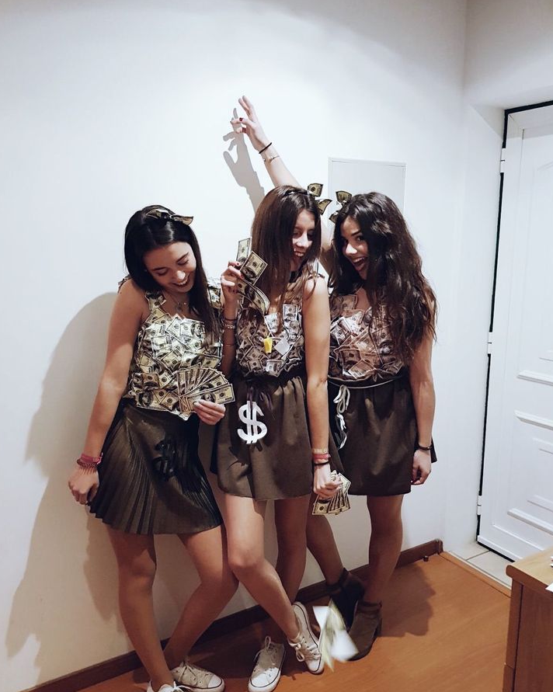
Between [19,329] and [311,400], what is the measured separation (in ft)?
3.08

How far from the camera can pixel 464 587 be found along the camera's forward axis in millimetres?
2570

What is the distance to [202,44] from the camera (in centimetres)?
189

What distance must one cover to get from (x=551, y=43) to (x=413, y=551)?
7.46ft

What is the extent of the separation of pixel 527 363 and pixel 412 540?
1.01m

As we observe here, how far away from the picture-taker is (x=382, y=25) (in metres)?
2.28

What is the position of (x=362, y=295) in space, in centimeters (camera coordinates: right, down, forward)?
(31, -18, 203)

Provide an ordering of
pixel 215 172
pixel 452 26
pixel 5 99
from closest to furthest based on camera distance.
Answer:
pixel 5 99
pixel 215 172
pixel 452 26

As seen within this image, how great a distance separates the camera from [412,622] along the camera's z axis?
232 centimetres

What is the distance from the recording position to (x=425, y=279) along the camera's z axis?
2019 mm

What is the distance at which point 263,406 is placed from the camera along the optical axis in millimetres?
1853

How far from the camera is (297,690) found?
1.99m

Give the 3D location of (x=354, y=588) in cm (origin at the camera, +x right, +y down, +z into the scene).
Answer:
(32, 98, 232)

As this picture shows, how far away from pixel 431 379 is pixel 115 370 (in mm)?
1099

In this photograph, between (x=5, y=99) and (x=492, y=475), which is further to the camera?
(x=492, y=475)

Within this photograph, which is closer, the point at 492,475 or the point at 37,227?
the point at 37,227

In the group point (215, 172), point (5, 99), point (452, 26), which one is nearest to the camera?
point (5, 99)

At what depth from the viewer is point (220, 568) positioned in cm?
188

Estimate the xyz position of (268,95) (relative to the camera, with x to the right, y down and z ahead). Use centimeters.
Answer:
(-3, -90, 204)

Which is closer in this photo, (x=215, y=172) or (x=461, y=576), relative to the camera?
(x=215, y=172)

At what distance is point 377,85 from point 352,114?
0.18 metres

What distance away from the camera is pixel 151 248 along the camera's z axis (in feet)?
5.45

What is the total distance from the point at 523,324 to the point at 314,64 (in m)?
1.48
